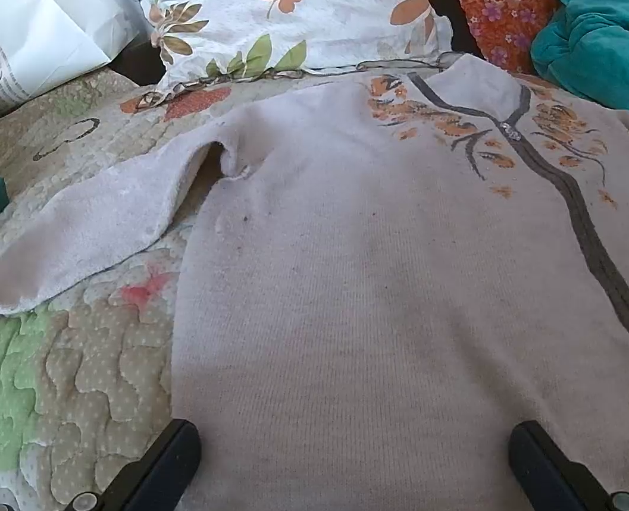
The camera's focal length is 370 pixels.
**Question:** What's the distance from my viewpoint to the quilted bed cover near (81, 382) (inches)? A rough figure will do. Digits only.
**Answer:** 5

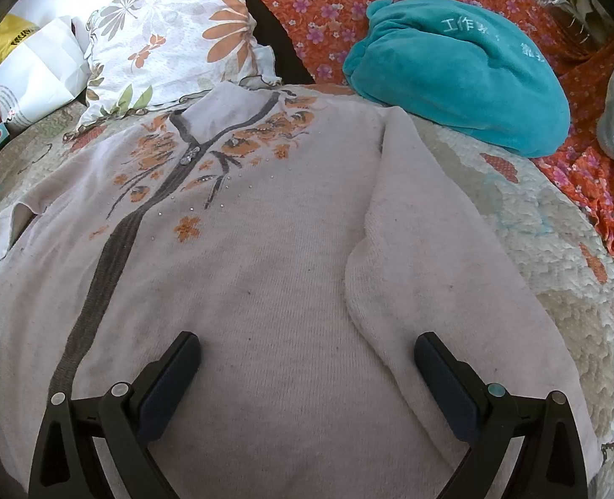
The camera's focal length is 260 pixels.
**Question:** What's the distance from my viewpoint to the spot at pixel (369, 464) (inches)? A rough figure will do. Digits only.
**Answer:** 3

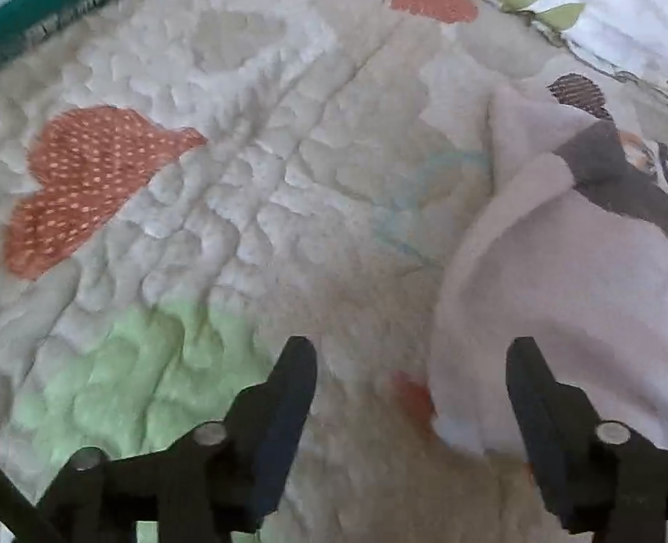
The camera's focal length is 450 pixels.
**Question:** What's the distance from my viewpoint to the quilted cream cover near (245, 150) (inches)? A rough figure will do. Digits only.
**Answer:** 8

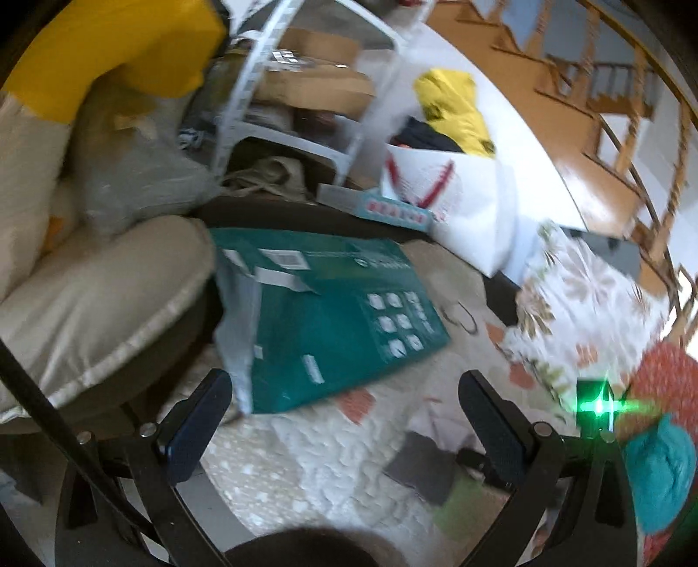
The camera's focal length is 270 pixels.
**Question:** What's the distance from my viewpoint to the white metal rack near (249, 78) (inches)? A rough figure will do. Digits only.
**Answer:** 17

